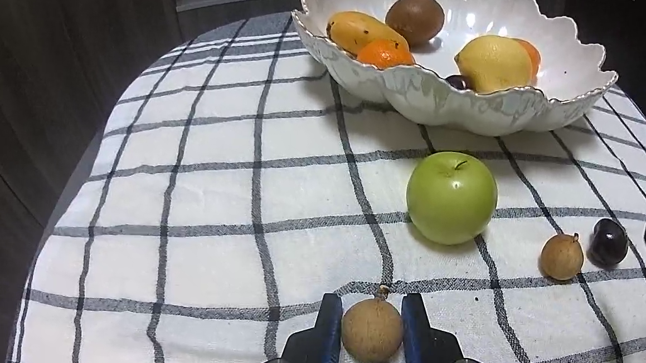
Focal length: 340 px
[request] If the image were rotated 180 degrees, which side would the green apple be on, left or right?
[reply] left
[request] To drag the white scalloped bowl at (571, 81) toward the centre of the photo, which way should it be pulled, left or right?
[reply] left
